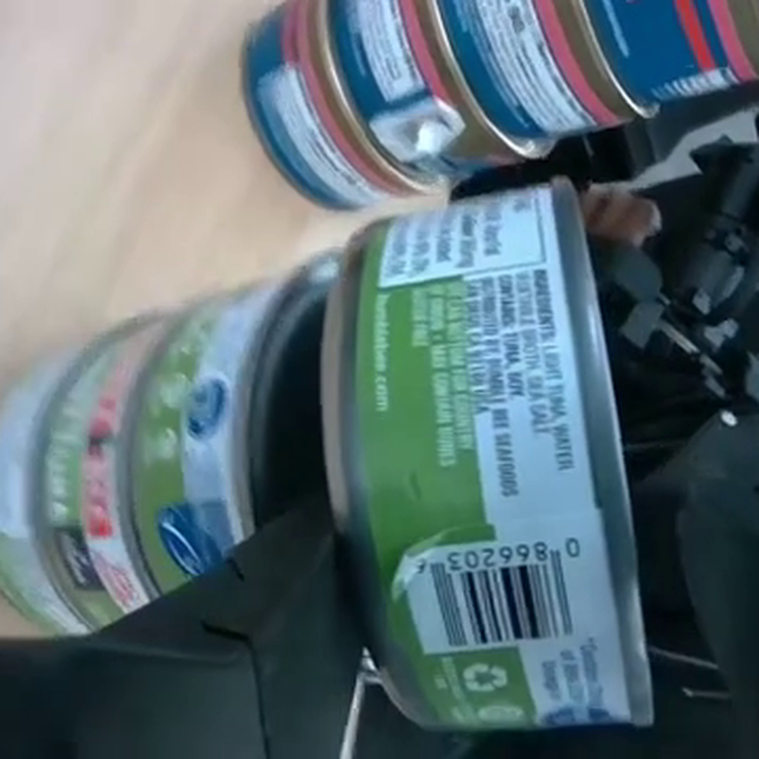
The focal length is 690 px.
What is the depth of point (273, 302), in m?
0.117
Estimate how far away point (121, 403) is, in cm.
12.9
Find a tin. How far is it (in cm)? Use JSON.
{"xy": [469, 403], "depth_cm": 8.3}
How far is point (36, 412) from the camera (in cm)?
14.9
